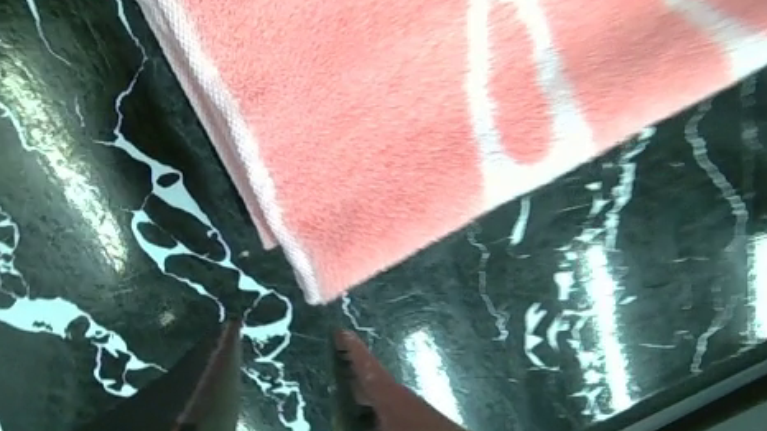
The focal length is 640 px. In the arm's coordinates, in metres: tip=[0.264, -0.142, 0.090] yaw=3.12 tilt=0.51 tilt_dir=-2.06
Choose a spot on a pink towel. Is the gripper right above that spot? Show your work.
Pink towel: at (405, 38)
Where the gripper would land: (231, 225)
Error right in the image ≈ 0.047 m
Error up in the image ≈ 0.062 m
Image right, in the arm's axes = (cos(yaw), sin(yaw)) = (cos(3.12), sin(3.12)) = (-1.000, 0.022)
Image up, in the arm's axes = (-sin(yaw), cos(yaw)) = (-0.022, -1.000)
Move = error right × image right + error up × image up = 0.047 × (-1.000, 0.022) + 0.062 × (-0.022, -1.000) = (-0.048, -0.061) m
Goal = tip + move = (0.264, -0.142) + (-0.048, -0.061) = (0.216, -0.203) m
Distance to move = √((-0.048)² + (-0.061)²) = 0.078 m
Lined up (within 0.02 m)? 0.078 ≥ 0.02, so no
